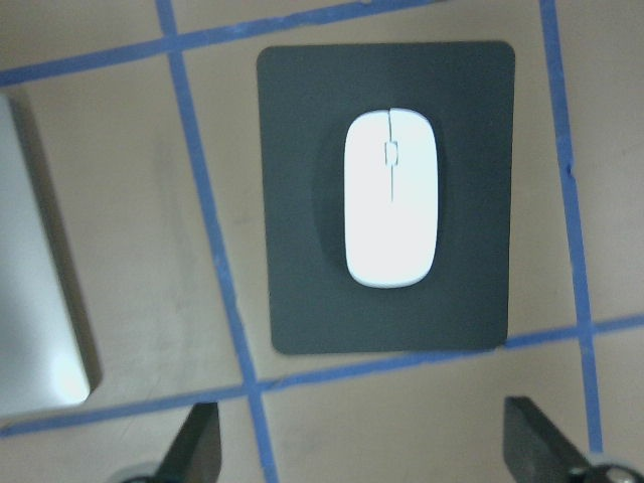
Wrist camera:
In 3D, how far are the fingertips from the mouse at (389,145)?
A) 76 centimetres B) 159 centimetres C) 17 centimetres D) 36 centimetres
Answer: C
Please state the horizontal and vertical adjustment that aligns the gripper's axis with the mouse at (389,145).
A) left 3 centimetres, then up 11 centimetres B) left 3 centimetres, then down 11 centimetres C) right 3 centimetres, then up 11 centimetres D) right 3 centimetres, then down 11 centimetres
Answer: C
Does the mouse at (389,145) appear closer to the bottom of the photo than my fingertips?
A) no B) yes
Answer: A
